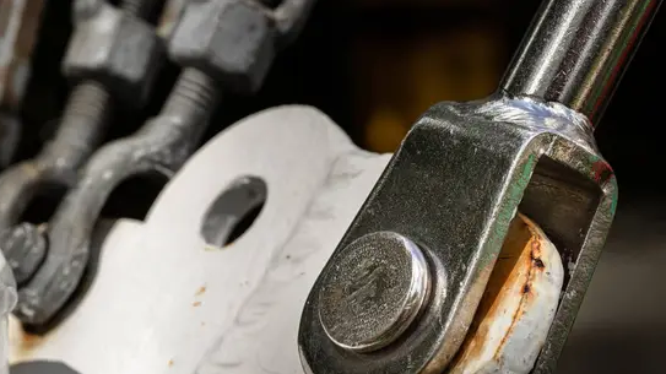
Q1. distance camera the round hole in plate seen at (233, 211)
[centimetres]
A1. 42.6 centimetres

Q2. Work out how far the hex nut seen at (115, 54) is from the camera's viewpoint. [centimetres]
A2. 49.4 centimetres

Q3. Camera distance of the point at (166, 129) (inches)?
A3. 18.6 inches

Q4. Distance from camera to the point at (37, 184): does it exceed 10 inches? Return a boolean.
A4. true

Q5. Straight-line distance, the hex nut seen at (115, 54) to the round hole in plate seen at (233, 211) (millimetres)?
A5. 109 millimetres

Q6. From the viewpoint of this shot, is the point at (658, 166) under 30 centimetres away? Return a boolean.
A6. false

